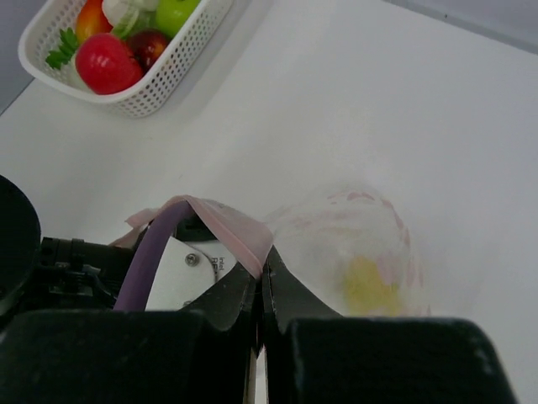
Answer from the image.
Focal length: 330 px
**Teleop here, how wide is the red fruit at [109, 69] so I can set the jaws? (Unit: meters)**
0.074 m.

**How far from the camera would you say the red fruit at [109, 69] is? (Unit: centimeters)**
42.0 cm.

